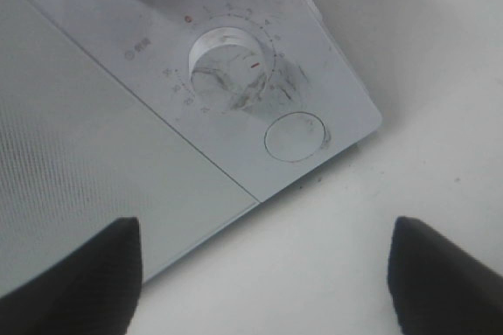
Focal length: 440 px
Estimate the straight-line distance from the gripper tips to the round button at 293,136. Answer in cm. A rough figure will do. 13 centimetres
